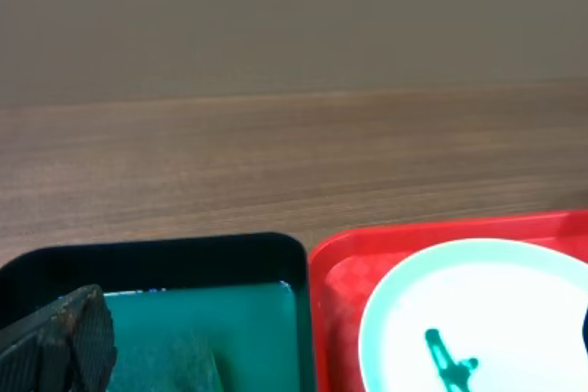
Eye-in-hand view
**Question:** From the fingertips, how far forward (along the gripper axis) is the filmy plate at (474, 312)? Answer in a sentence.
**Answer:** Along where the gripper points, the separation between its tips and the filmy plate at (474, 312) is 15.6 centimetres.

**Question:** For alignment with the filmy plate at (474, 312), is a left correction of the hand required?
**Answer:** No

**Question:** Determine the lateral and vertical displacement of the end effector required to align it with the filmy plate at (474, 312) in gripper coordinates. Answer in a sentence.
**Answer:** It's 8.0 centimetres right and 16.0 centimetres down in the gripper's frame.

